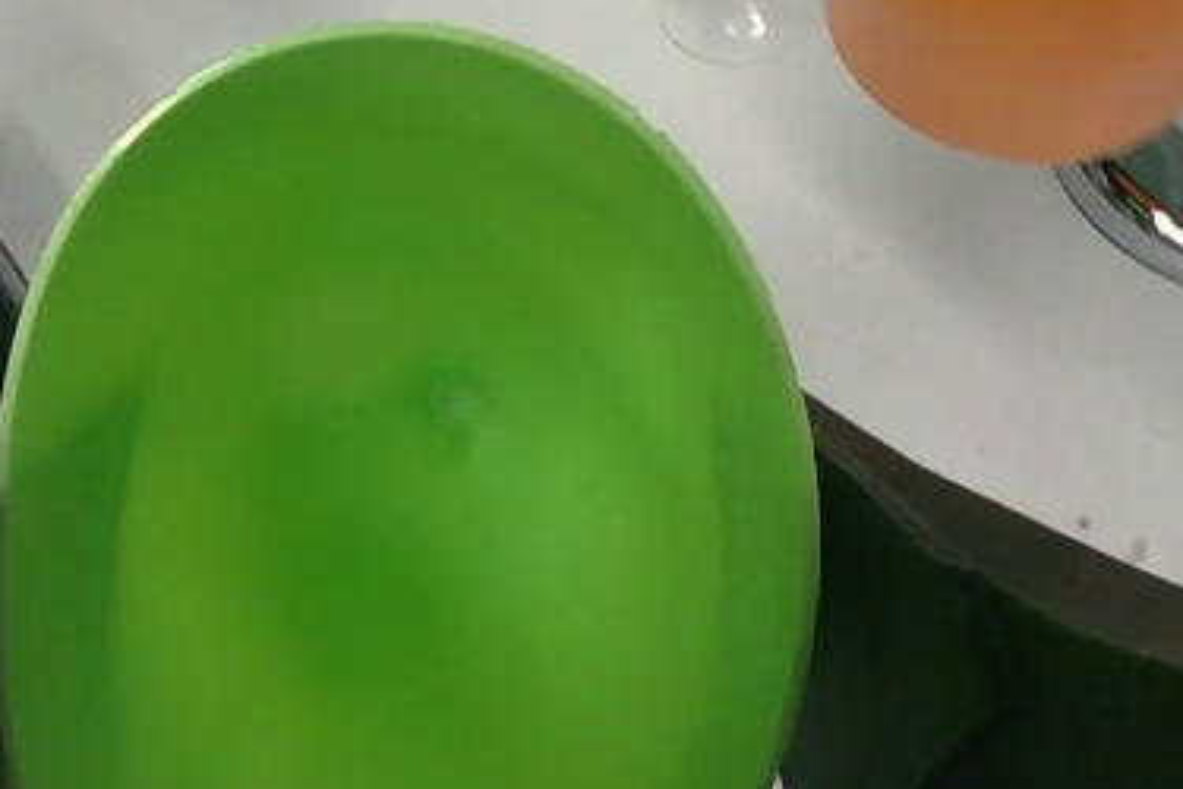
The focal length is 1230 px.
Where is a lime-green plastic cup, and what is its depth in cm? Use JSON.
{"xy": [405, 474], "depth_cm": 13.8}
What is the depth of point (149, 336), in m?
0.120
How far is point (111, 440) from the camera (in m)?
0.120
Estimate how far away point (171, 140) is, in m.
0.107
